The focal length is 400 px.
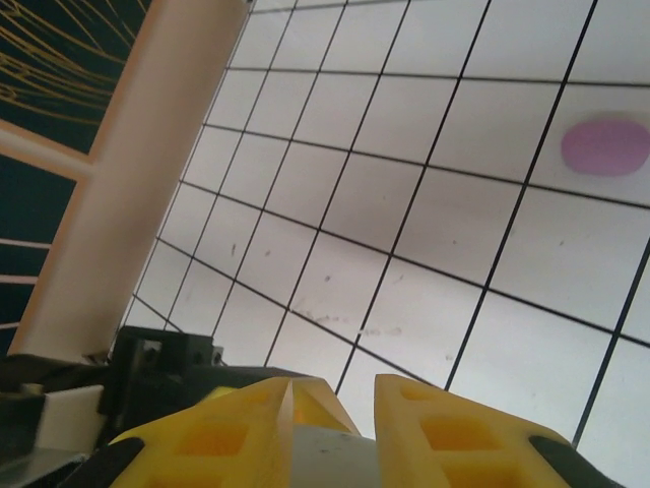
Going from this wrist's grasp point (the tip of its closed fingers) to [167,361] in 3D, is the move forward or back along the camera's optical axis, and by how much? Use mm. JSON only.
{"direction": "forward", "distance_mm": 71}

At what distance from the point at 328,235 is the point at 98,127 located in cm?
41.9

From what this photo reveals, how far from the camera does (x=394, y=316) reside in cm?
39.8

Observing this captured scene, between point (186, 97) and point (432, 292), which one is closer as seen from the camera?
point (432, 292)

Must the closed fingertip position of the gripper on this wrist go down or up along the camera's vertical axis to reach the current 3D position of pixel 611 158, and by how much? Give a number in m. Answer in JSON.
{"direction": "up", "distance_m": 0.105}

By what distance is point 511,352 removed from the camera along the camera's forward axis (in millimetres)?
334

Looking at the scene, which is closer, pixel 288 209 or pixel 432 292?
pixel 432 292

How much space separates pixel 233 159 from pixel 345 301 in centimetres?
29.5

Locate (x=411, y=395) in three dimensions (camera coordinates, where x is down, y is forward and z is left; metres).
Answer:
(0.029, 0.078, -0.017)

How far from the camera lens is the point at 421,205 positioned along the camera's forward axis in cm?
41.0

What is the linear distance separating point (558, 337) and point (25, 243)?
680mm

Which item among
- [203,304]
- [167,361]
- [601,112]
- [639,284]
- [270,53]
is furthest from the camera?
[270,53]

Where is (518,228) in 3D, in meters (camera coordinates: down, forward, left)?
(-0.018, 0.354, -0.172)

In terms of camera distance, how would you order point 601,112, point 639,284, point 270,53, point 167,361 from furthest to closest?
point 270,53 > point 601,112 > point 639,284 > point 167,361

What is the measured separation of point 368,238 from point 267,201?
6.45 inches

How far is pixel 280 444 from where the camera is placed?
0.249 ft

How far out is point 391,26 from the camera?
48.6 cm

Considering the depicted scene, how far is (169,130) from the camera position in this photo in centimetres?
69.0

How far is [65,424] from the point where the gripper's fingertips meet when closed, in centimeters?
10.5

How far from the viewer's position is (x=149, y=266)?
644 mm

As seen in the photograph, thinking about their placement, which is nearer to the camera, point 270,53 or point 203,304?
point 203,304

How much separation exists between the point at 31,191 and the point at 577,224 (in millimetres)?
676

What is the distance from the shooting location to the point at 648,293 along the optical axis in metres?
0.293

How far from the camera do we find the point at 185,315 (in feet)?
1.868

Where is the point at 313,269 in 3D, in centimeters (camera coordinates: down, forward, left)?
(2.5, 46.5, 1.3)

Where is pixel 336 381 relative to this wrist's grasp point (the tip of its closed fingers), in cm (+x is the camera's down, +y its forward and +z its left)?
(10.4, 32.2, -1.0)

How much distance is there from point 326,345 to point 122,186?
45.4 centimetres
